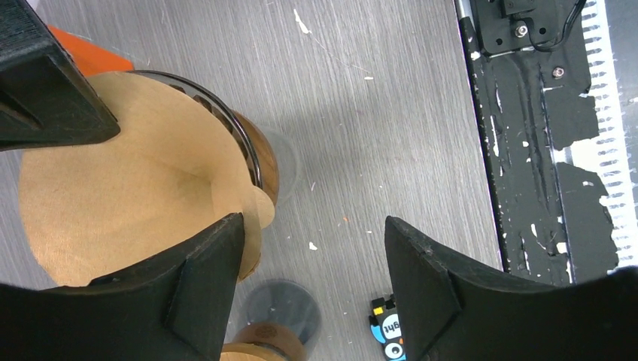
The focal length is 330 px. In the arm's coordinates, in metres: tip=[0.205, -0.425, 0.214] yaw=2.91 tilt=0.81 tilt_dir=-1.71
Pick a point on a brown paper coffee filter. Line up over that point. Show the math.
Brown paper coffee filter: pixel (120, 195)
Where the gripper would land: (334, 187)
Offset right in the image: about -0.096 m
Offset up in the image: about 0.010 m (measured parallel to the ground, though from here the point appears below the landing spot)
Image right, in the arm's axes = (cos(yaw), sin(yaw)) = (cos(2.91), sin(2.91)) = (-0.973, 0.230)
Image up, in the arm's axes = (-sin(yaw), cos(yaw)) = (-0.230, -0.973)
Move = offset right * image right + offset up * image up = -0.096 * (-0.973, 0.230) + 0.010 * (-0.230, -0.973) = (0.091, -0.032) m
Goal = tip + move = (0.205, -0.425) + (0.091, -0.032) = (0.296, -0.457) m
Length of the move = sqrt(0.091^2 + (-0.032)^2) = 0.096 m
Already lined up (within 0.02 m)? 0.096 >= 0.02, so no
